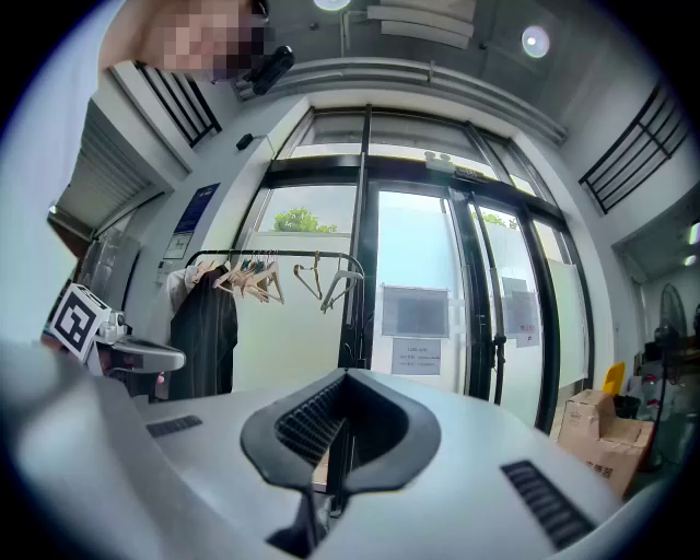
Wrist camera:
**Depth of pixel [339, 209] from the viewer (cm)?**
About 126.6 centimeters.

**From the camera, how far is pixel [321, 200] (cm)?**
Looks like 131.6 centimeters.

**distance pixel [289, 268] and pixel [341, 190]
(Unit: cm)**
Around 83.1 centimeters.

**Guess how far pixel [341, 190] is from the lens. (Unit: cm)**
It's about 134.2 centimeters away.

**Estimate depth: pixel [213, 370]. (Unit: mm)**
Around 530 millimeters.

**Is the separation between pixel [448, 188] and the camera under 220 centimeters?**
Yep.

